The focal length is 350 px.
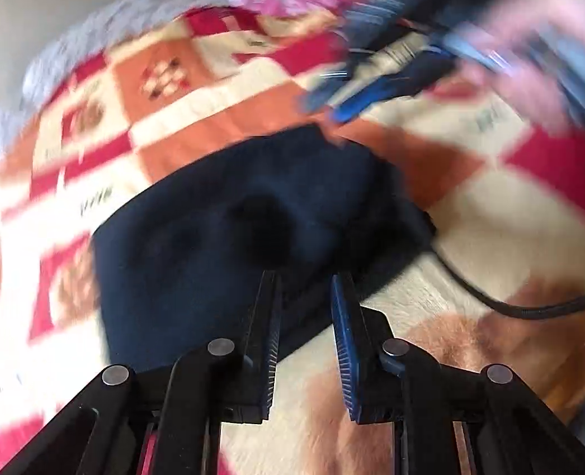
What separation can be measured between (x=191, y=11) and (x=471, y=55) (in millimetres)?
1062

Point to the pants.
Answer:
[250, 221]

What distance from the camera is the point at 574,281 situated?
164 millimetres

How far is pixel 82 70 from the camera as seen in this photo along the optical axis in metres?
0.829

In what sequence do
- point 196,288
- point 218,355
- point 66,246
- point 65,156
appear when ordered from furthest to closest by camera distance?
point 65,156
point 66,246
point 196,288
point 218,355

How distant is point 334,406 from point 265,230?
117mm

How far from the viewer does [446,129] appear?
0.312 meters

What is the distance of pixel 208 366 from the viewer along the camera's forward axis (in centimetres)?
7.7

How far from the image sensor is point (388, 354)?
81 millimetres

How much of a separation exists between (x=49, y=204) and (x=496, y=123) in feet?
1.874

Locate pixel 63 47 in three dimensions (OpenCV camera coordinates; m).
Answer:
(-0.781, -0.608, 0.835)

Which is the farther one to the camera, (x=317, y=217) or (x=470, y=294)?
(x=317, y=217)

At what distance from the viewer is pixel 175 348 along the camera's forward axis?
187 mm

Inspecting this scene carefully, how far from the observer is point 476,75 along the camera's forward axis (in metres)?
0.173

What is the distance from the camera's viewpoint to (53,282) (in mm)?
316

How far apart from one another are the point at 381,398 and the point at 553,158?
11.11 inches

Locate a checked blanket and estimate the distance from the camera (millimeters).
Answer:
(206, 98), 477 millimeters

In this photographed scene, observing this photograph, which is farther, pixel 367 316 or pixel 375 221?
pixel 375 221

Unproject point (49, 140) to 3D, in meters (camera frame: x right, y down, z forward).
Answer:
(-0.626, -0.229, 0.696)
